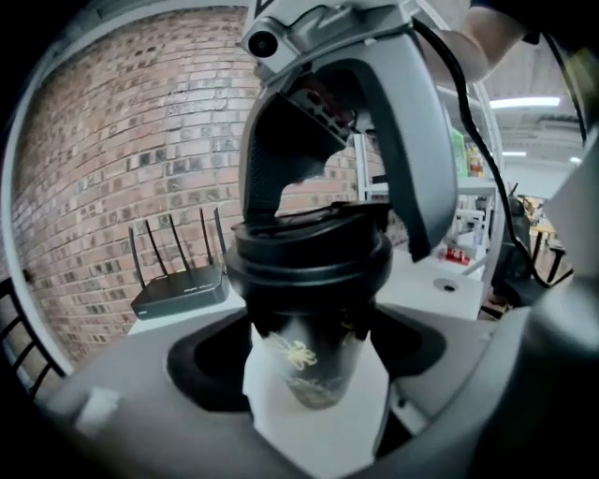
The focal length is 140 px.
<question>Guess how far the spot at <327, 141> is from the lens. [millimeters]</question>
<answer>approximately 120 millimeters</answer>
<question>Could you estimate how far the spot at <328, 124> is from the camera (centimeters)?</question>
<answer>approximately 11 centimeters</answer>
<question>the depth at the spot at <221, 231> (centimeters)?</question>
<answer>approximately 37 centimeters</answer>
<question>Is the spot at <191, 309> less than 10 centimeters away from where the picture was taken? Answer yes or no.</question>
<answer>no</answer>
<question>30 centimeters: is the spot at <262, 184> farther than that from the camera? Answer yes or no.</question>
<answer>no</answer>
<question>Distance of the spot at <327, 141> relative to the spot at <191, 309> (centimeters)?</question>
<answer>approximately 40 centimeters</answer>
